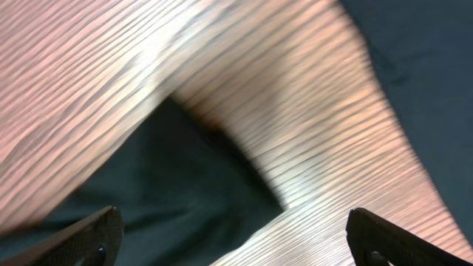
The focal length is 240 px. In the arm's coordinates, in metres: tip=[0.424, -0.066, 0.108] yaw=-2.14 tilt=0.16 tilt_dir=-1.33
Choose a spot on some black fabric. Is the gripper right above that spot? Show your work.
Black fabric: pixel (181, 183)
Spot straight below the gripper: (219, 131)
Offset right in the picture ≈ -0.035 m
Offset up in the picture ≈ -0.049 m
Picture right, in the arm's axes = (cos(yaw), sin(yaw)) = (cos(-2.14), sin(-2.14)) = (-0.539, -0.842)
Picture up, in the arm's axes = (-sin(yaw), cos(yaw)) = (0.842, -0.539)
Move = offset right * picture right + offset up * picture up = -0.035 * (-0.539, -0.842) + (-0.049) * (0.842, -0.539) = (-0.022, 0.056) m
New position = tip + move = (0.424, -0.066) + (-0.022, 0.056) = (0.402, -0.010) m
Distance to move = sqrt((-0.022)^2 + 0.056^2) = 0.060 m
Lined up (within 0.02 m)? 0.060 >= 0.02, so no
